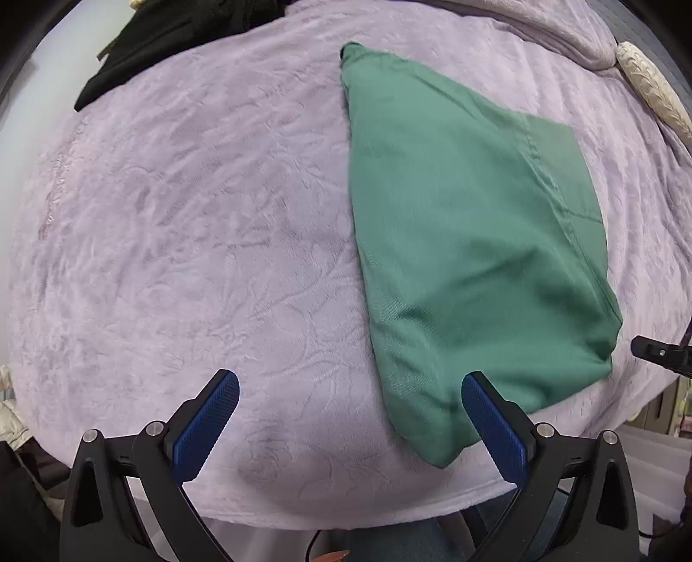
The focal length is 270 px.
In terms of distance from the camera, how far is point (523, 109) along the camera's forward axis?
220mm

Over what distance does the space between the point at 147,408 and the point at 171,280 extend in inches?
4.55

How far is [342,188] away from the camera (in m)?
0.19

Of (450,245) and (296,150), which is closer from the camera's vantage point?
(450,245)

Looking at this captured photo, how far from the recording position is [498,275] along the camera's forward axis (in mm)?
141

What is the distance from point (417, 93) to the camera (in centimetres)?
16.0

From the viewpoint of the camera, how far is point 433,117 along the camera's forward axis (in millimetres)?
155

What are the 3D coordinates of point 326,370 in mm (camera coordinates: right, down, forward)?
(-15, 54, 172)

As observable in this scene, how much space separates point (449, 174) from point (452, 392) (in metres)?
0.13

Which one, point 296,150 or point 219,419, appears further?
point 296,150

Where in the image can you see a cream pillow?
(649, 90)

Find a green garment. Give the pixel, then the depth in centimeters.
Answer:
[467, 241], 13.8 centimeters

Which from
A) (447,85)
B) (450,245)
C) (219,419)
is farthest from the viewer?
(447,85)

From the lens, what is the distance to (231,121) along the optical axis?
0.666ft

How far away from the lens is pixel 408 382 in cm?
12.4

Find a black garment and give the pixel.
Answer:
(172, 39)

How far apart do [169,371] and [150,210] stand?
14.9cm

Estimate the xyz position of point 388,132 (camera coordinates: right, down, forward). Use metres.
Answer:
(0.027, -0.108, 0.154)

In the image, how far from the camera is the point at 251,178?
0.20 m

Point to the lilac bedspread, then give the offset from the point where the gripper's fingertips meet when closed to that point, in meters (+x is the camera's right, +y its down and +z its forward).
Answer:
[194, 259], offset (-0.121, -0.060, 0.052)

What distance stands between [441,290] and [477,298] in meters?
0.03
